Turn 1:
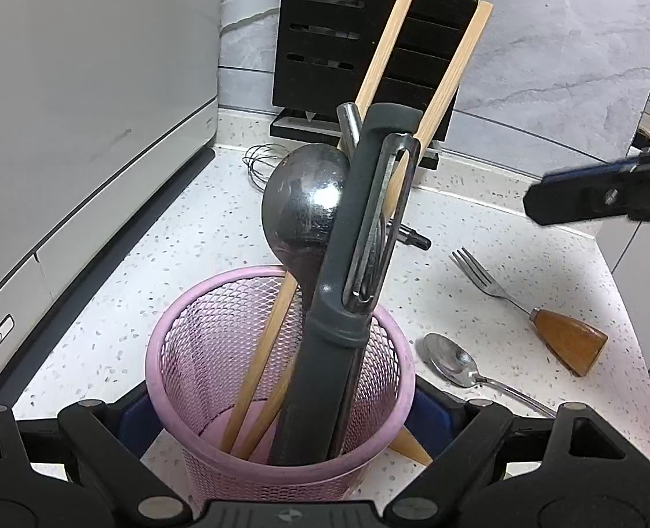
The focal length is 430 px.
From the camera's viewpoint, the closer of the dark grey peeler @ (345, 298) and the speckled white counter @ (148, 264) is the dark grey peeler.
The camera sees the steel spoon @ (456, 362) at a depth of 10.2 inches.
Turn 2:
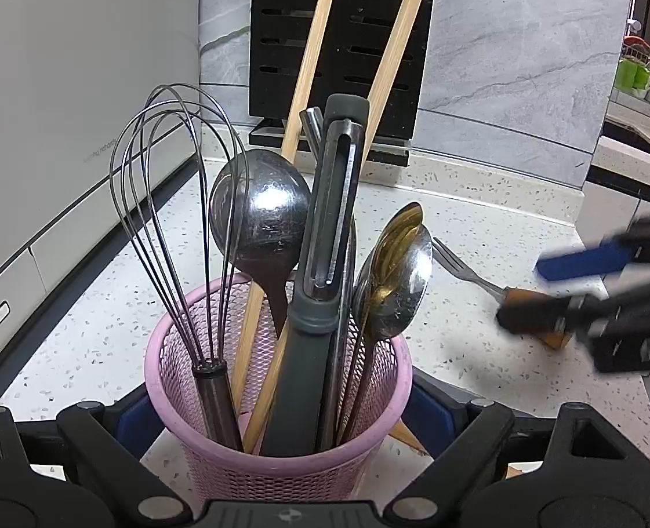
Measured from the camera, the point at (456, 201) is 18.0 inches away.
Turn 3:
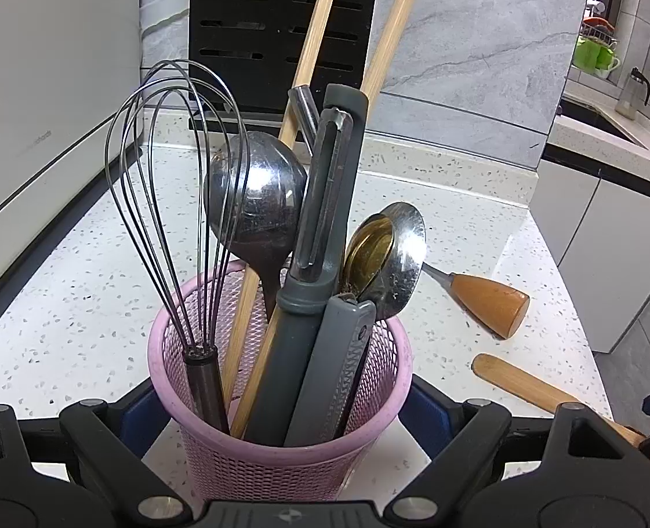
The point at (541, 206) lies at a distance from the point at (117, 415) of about 36.2 inches.
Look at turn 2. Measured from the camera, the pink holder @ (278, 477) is 4.0 inches away.
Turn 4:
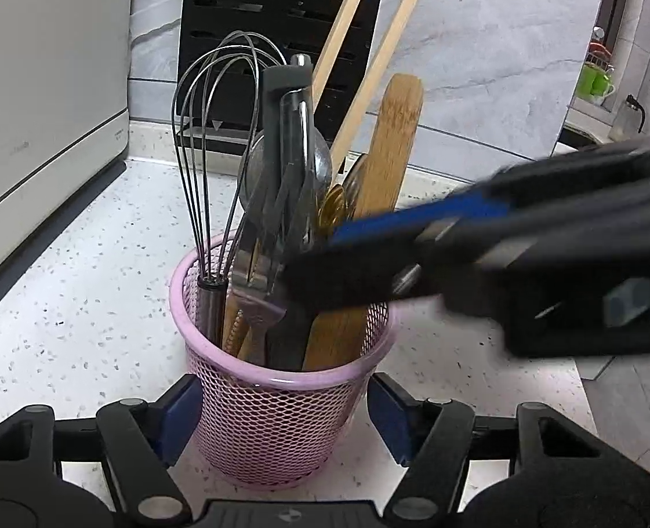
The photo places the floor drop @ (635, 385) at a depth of 50.3 inches.
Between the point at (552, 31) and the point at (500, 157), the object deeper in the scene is the point at (500, 157).
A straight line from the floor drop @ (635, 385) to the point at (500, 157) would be 54.9 inches long.
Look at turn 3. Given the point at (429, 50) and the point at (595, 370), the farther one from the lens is the point at (429, 50).
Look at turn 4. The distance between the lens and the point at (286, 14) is 13.0 inches.
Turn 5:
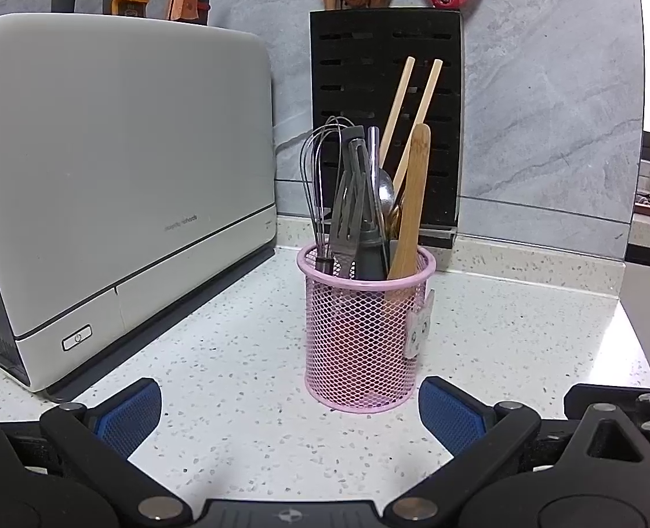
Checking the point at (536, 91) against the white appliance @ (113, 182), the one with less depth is the white appliance @ (113, 182).
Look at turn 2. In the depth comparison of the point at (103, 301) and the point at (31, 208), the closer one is the point at (31, 208).
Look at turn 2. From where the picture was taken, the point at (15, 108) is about 7.2 inches away.
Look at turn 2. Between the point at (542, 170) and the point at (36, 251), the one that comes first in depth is the point at (36, 251).
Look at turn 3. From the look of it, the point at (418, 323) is 11.8 inches from the camera.
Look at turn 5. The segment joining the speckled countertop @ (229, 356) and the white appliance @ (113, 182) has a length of 6.7 inches.
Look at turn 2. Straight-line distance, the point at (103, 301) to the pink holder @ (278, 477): 9.3 inches.
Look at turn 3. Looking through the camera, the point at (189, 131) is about 17.1 inches away.
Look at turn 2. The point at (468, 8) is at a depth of 13.9 inches.
